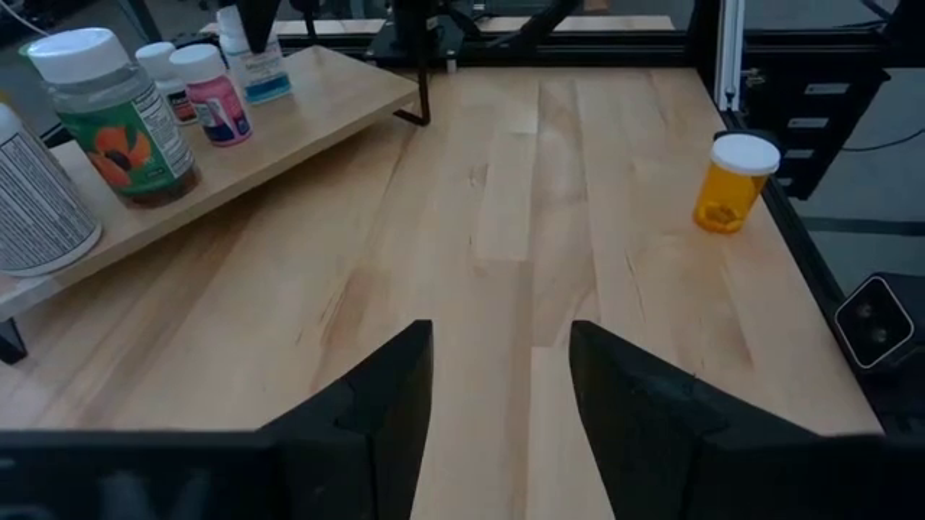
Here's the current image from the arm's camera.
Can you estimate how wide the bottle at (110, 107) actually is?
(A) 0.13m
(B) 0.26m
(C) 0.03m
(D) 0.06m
(D)
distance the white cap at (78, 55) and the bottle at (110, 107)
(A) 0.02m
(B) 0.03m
(B)
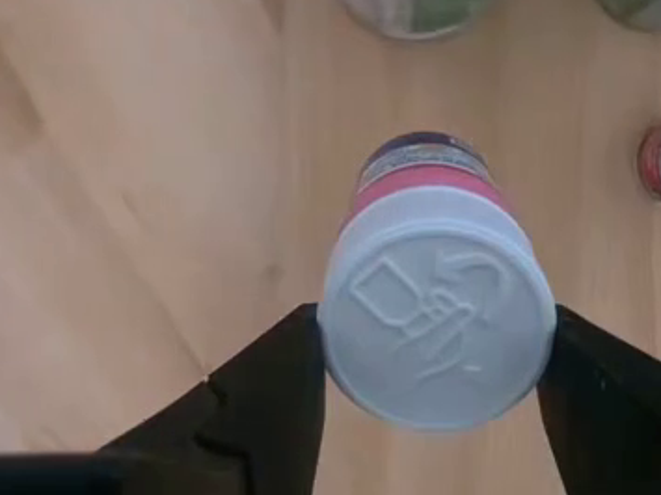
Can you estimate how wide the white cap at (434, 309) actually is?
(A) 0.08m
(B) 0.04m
(B)
